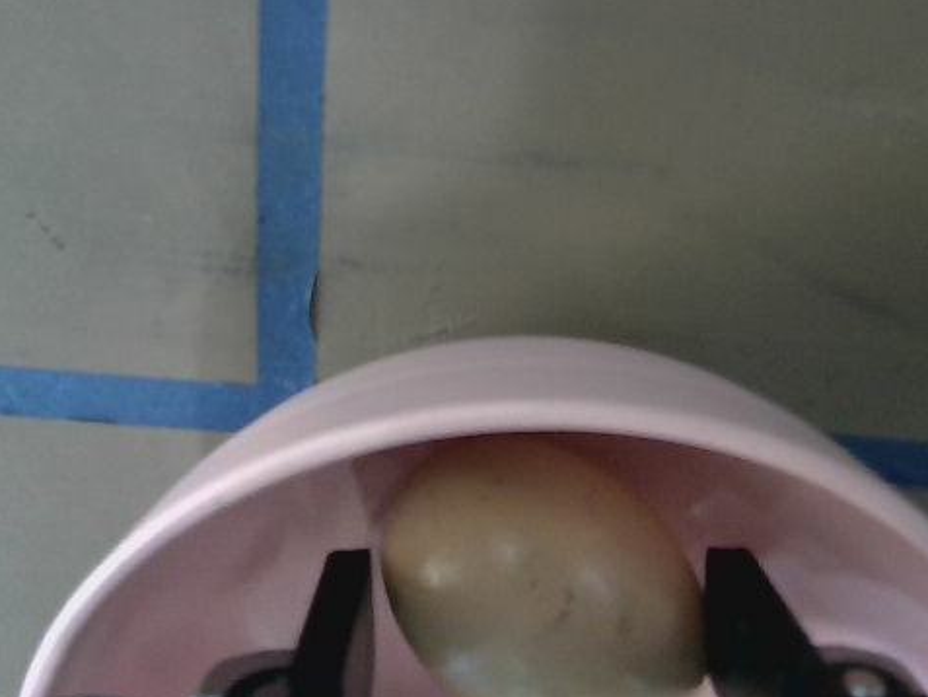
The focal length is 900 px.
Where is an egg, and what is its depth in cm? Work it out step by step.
Location: (545, 592)
Edge pixels: (386, 586), (697, 586)
Size in pixels = 697 - 386 = 311 px
True size ~ 4.9 cm
Distance = focal length * true size / size in pixels = 900 * 4.9 / 311 = 14.2 cm
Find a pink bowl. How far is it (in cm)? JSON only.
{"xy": [209, 583], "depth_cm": 14.0}
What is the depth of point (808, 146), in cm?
14.1
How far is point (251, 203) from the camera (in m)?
0.143
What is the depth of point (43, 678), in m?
0.107
